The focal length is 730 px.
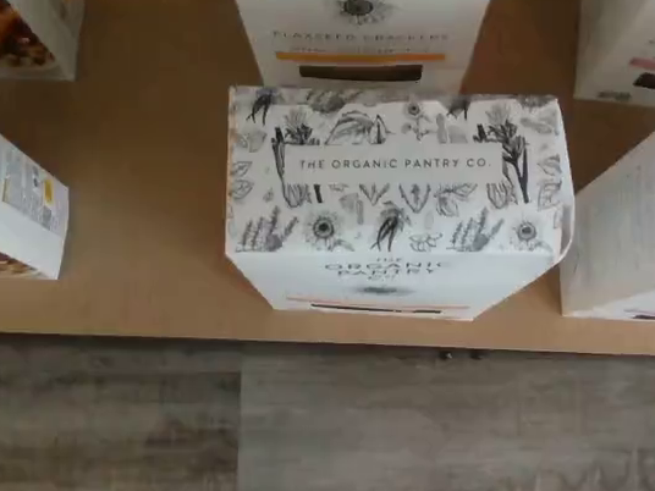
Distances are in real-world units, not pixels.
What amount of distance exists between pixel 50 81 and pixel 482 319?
0.308 metres

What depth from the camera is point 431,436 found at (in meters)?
0.491

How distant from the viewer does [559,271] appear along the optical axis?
43.7 centimetres

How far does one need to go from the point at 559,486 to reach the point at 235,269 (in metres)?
0.254

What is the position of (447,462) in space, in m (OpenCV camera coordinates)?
(0.080, 0.143, 0.487)

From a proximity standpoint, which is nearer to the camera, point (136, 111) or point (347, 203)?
point (347, 203)

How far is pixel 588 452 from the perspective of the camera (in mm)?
486

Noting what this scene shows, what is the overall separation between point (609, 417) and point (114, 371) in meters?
0.334

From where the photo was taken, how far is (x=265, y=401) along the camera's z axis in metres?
0.499

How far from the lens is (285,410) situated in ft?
1.632

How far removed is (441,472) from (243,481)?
131mm

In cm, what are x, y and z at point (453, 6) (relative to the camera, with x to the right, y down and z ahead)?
(6.0, -11.3, 35.2)

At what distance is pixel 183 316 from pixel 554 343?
0.722 ft

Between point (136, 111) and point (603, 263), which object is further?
point (136, 111)

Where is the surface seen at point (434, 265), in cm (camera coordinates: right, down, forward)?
(4.0, 0.8, 27.8)

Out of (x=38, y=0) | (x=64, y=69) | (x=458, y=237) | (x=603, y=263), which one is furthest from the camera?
(x=64, y=69)

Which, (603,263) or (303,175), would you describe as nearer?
(303,175)

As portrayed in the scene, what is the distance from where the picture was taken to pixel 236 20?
482mm

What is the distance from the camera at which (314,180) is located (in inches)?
10.35

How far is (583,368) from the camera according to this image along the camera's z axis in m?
0.498

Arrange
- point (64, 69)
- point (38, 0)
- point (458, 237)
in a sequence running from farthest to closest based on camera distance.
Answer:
point (64, 69)
point (38, 0)
point (458, 237)

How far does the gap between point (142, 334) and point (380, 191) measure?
0.764 feet

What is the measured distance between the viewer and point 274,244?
262mm
